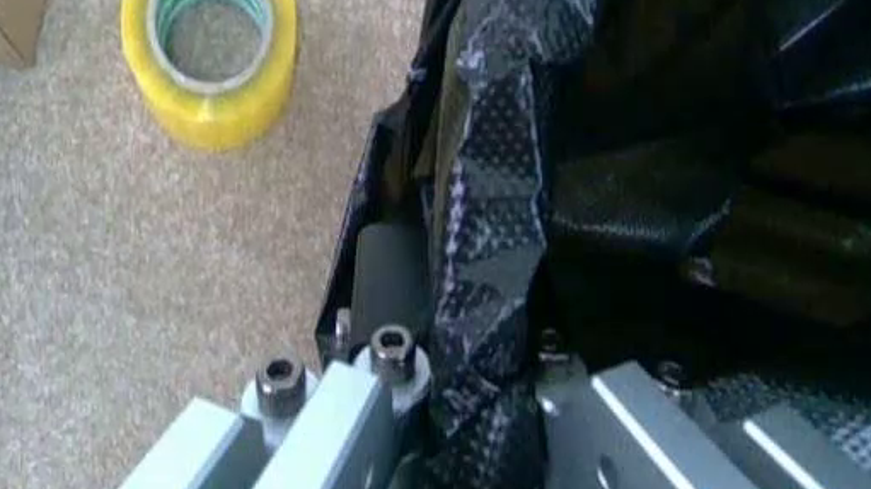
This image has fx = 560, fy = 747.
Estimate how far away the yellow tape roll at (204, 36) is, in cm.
38.9
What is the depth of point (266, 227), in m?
0.412
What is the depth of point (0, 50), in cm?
37.8
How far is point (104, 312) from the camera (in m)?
0.373
